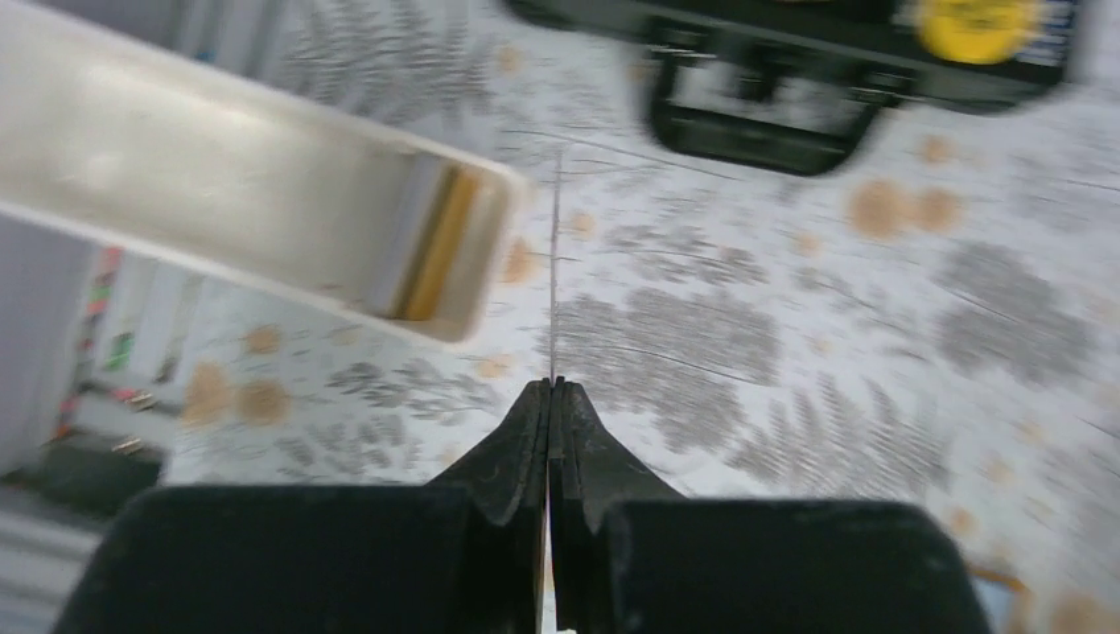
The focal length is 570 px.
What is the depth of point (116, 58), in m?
0.301
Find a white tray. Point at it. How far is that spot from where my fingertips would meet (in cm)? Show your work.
Where the fingertips would meet: at (554, 394), depth ≈ 14.9 cm
White tray: at (173, 161), depth ≈ 32.3 cm
Forward = object depth − fingertip depth = 32.3 − 14.9 = 17.4 cm
Right of the fingertips ≈ -22.2 cm
Down from the fingertips ≈ -11.1 cm
Straight-line distance = √(forward² + right² + down²) = √(17.4² + (-22.2)² + (-11.1)²) = 30.3 cm
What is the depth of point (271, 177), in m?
0.327
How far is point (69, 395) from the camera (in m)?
0.352
